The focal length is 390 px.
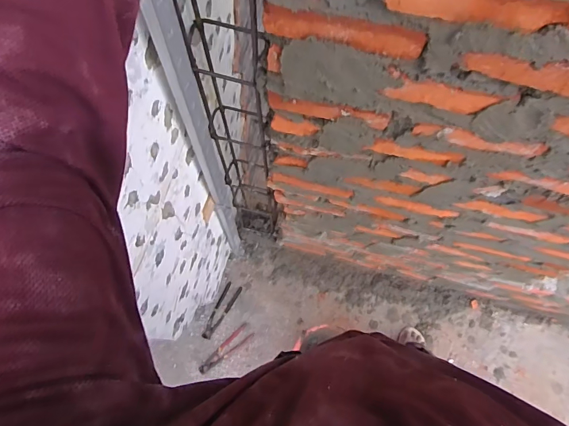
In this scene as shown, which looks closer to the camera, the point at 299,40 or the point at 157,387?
the point at 157,387

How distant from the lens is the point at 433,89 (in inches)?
19.96

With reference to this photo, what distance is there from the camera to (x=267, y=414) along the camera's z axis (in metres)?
0.25

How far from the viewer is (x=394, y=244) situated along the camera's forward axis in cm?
108.6

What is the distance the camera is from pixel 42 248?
0.20 metres

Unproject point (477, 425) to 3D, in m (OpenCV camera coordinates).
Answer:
(0.119, 0.131, 0.237)

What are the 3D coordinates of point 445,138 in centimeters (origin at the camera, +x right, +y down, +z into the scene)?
(24.4, -11.3, 58.4)

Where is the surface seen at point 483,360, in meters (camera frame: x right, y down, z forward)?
(0.712, 0.529, 1.385)

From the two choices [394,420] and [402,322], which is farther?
[402,322]

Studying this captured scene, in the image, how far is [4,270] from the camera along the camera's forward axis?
191mm

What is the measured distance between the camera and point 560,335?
142.0 centimetres

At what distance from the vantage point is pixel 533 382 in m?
1.33

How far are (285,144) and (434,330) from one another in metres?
1.04

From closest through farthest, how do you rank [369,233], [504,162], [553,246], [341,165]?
[504,162] < [341,165] < [553,246] < [369,233]

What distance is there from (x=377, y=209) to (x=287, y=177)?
22.5 cm

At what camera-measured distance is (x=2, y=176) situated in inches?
7.93

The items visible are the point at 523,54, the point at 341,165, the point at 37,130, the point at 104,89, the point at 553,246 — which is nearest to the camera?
the point at 37,130

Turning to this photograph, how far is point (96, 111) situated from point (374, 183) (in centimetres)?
62.8

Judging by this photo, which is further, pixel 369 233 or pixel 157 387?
pixel 369 233

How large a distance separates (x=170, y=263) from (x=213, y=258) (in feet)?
1.37

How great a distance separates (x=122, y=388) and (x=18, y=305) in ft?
0.23

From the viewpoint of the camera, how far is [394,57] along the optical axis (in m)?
0.48

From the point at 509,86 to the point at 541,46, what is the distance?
2.83 inches
